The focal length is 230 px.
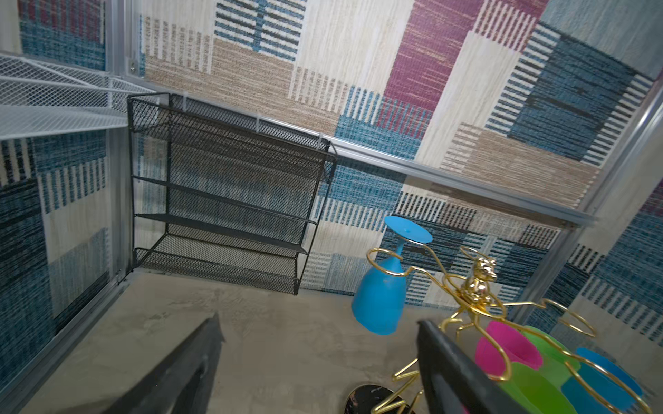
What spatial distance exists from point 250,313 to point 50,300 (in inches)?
13.46

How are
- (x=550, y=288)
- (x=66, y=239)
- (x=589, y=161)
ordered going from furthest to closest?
1. (x=550, y=288)
2. (x=589, y=161)
3. (x=66, y=239)

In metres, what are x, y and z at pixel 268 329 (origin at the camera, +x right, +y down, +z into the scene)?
(-0.108, 0.260, 0.500)

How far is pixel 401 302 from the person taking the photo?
37.7cm

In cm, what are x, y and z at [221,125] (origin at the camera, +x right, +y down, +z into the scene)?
(-19.4, -14.0, 46.7)

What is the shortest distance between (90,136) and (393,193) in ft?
2.12

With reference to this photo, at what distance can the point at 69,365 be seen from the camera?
35.2cm

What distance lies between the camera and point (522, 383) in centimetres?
37.5

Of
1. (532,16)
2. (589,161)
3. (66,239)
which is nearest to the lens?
(66,239)

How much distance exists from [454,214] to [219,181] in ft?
2.09

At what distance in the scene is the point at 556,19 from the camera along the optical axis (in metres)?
0.49

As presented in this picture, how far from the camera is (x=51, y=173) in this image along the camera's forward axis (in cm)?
35.7

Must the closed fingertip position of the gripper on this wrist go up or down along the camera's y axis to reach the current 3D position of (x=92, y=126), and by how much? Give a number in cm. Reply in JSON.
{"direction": "up", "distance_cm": 13.7}

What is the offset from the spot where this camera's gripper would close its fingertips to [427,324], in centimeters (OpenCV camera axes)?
(4.1, -0.8, -0.8)

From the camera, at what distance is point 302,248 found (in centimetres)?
58.0

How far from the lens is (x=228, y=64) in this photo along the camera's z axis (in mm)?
464

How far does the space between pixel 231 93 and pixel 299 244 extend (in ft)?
1.16

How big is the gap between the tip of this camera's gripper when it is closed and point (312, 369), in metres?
0.44

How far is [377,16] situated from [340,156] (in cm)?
26.9

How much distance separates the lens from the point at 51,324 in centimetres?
41.3

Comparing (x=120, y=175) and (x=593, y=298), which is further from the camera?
(x=593, y=298)

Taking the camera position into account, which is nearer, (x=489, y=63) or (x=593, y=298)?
(x=489, y=63)

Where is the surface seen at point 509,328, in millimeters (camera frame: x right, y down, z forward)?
(375, 236, 454)

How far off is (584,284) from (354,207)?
69.8cm

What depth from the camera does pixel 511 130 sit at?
1.897 feet

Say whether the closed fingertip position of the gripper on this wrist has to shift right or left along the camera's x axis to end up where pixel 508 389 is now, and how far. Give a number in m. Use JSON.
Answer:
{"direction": "right", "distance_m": 0.280}

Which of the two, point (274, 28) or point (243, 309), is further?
point (243, 309)
